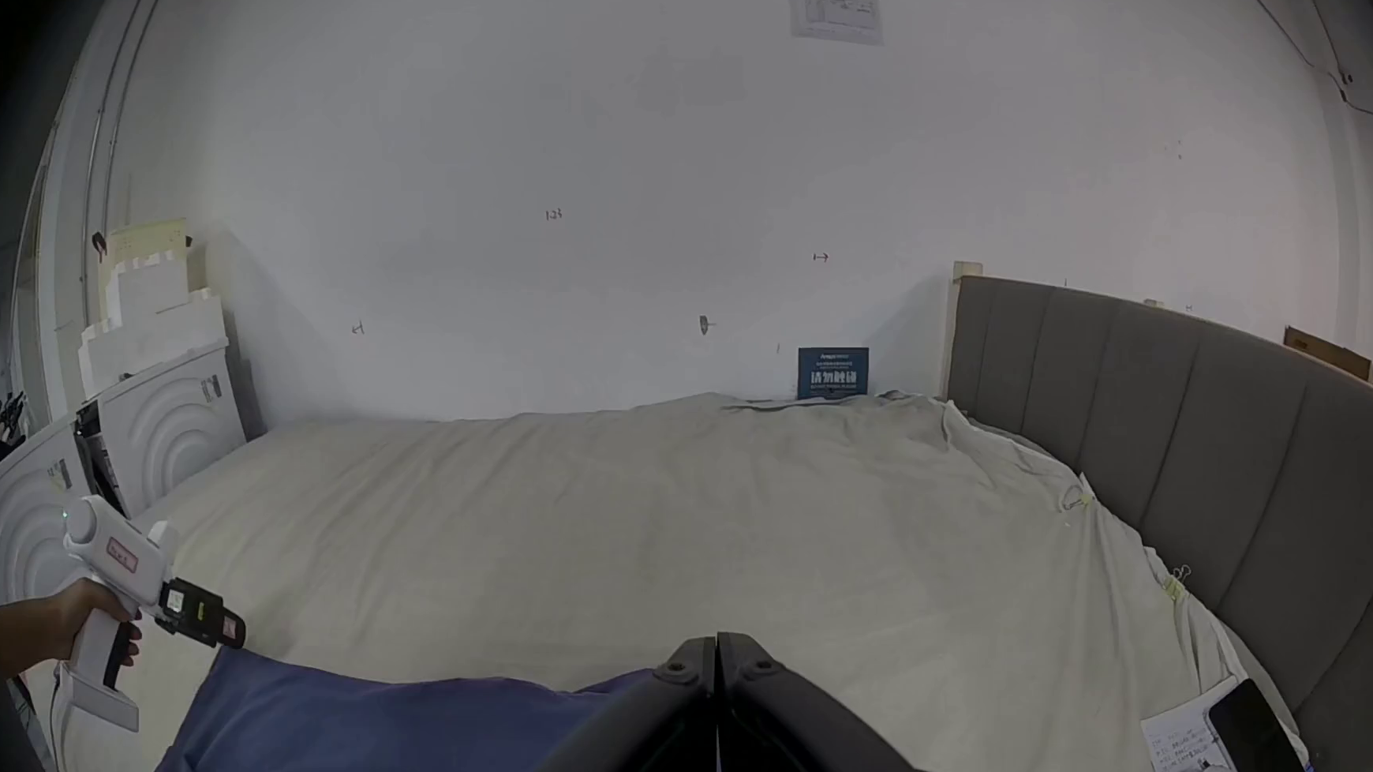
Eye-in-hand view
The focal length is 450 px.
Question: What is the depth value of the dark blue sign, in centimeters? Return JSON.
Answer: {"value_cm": 107.2}

